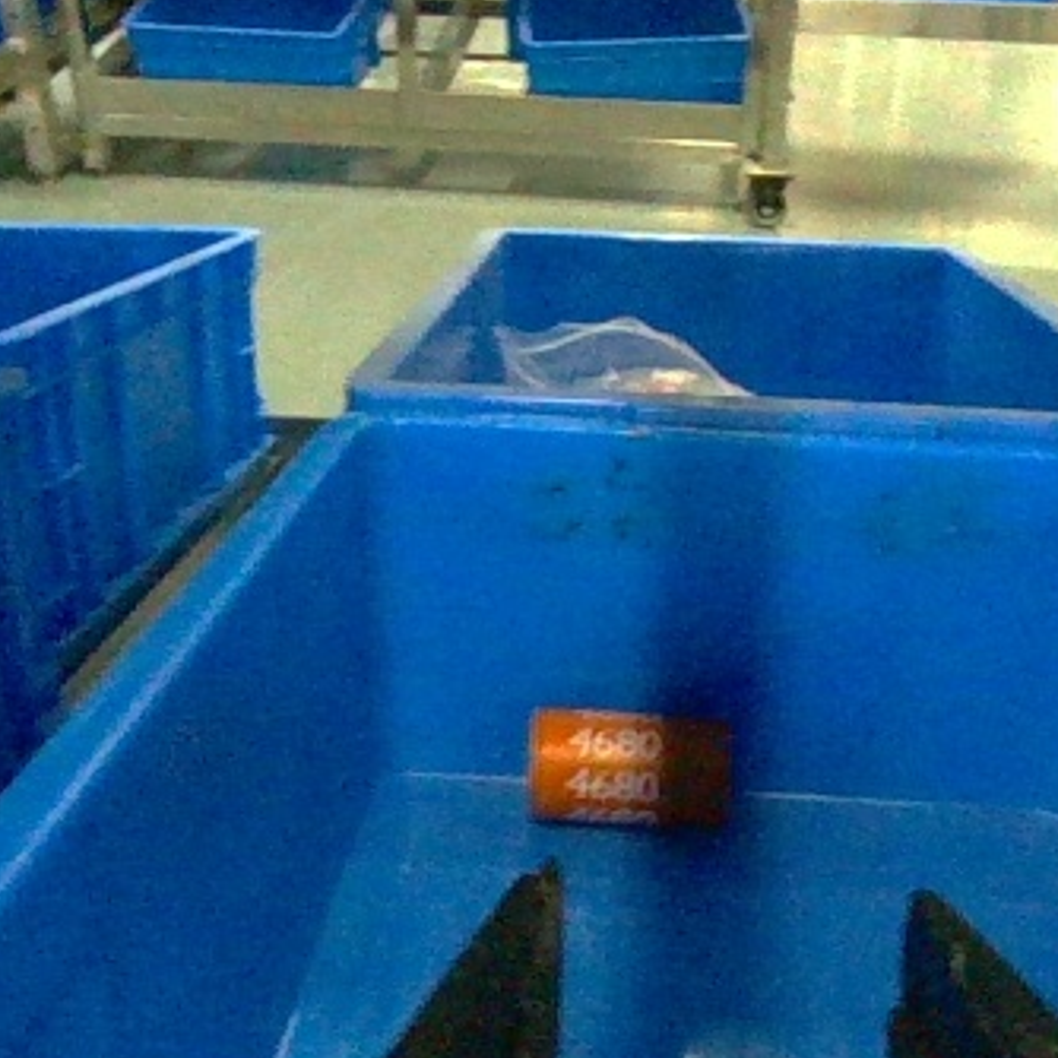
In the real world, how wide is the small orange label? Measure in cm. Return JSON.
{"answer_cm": 4.4}
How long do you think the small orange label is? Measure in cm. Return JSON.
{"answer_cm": 7.8}
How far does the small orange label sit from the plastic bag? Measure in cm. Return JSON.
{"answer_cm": 32.3}
